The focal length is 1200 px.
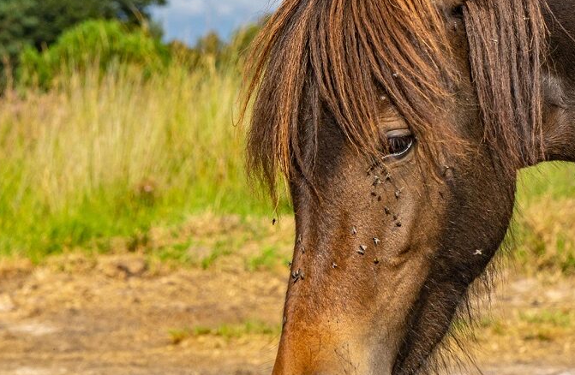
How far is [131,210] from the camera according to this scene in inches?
394

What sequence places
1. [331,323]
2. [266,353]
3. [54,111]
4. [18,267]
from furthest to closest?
1. [54,111]
2. [18,267]
3. [266,353]
4. [331,323]

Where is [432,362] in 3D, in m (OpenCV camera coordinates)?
(0.34, 0.42, 2.88)

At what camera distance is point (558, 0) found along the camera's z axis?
2.77 m

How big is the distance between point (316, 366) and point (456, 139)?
57 cm

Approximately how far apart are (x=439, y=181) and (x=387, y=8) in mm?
389

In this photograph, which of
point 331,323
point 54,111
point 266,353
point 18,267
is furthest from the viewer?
point 54,111

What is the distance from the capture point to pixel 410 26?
2543 millimetres

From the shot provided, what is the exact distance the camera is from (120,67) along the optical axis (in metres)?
12.7

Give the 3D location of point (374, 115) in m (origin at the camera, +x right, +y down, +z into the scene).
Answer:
(0.18, -0.15, 2.54)

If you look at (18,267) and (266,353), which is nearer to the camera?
(266,353)

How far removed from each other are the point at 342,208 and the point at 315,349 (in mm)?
302

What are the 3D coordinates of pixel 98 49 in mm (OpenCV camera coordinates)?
(-2085, -1530, 13279)

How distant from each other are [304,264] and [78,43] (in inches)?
527

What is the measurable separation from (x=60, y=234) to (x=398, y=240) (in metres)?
7.01

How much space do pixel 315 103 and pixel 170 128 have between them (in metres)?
8.67

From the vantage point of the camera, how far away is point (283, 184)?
3.10m

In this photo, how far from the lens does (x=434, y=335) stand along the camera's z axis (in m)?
2.78

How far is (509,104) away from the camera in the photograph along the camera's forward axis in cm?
262

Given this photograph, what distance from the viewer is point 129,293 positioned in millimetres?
8507

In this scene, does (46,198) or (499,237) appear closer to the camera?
(499,237)

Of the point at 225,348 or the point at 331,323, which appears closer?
the point at 331,323

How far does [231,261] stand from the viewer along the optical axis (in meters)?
8.93
